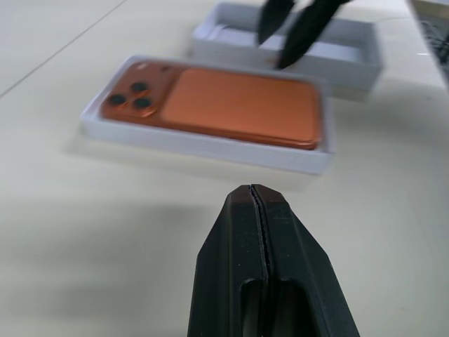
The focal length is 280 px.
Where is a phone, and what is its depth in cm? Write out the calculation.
Pixel: (193, 88)
Endpoints: (113, 88), (320, 117)
Apparent size = sqrt((320 - 113)**2 + (117 - 88)**2) = 209 px
Actual size ~ 15.8 cm
Distance from the camera = focal length * actual size / apparent size = 280 * 15.8 / 209 = 21.2 cm
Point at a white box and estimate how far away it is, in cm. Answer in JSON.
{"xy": [276, 157], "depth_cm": 18.8}
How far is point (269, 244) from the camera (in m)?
0.063
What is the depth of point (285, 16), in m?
0.234
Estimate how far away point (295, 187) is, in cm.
18.1
